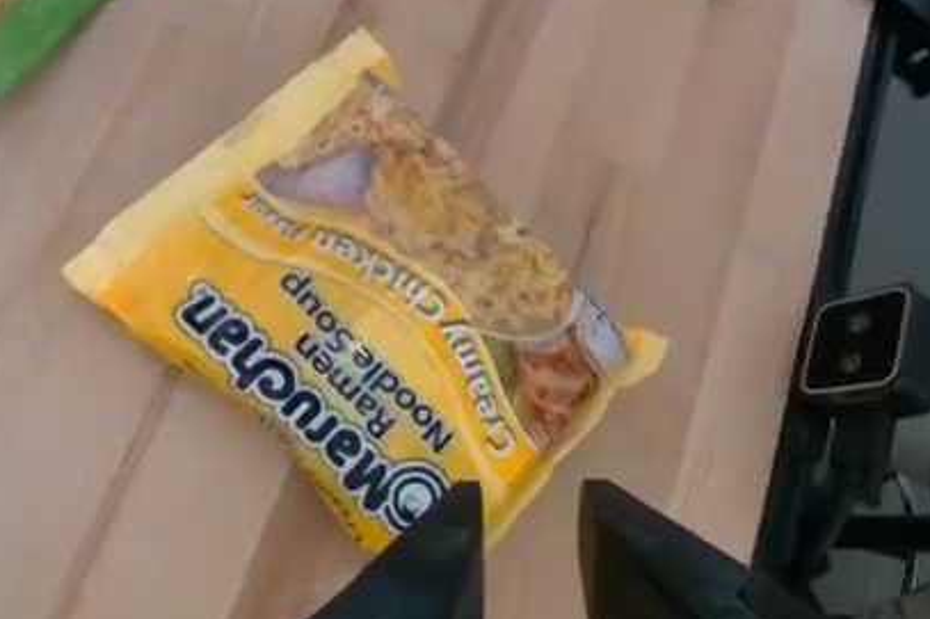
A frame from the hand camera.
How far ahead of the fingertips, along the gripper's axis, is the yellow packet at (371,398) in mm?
About 106 mm.
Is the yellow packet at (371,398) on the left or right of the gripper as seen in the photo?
Left, I think.
